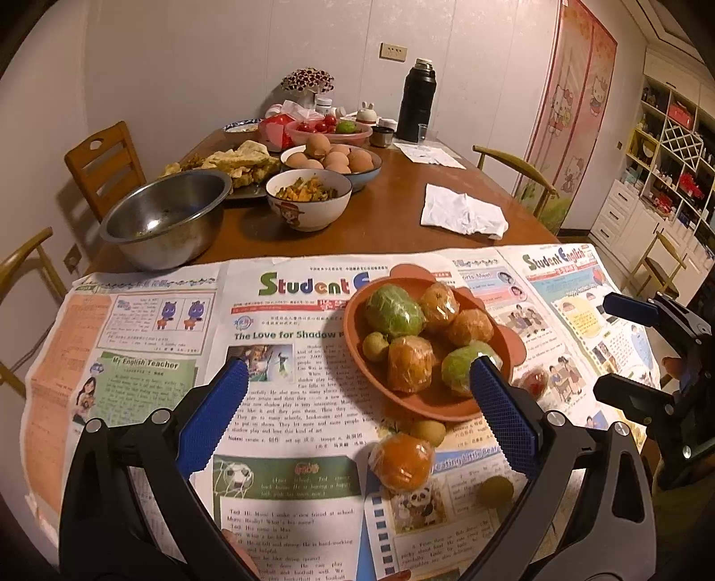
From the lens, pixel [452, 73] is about 96.0 cm away.
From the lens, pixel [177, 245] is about 24.9 cm away.
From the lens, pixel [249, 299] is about 25.5 cm away.
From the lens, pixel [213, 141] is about 69.1 cm away.
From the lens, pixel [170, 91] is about 69.3 cm away.
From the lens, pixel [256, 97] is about 85.2 cm away.
